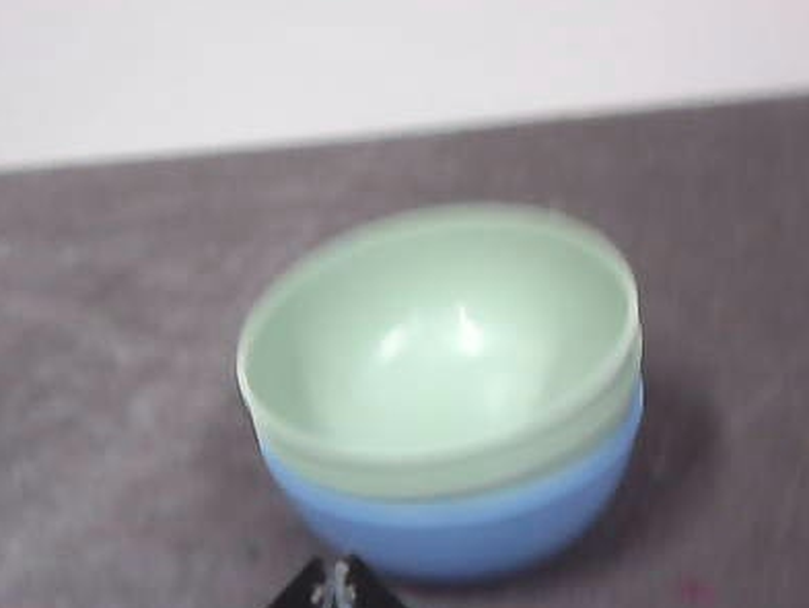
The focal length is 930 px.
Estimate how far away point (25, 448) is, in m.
0.47
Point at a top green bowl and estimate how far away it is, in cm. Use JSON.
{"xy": [449, 353], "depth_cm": 38.5}
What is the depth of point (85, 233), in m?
0.71
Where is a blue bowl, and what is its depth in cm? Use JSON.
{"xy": [490, 534], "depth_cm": 28.6}
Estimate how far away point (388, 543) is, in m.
0.29
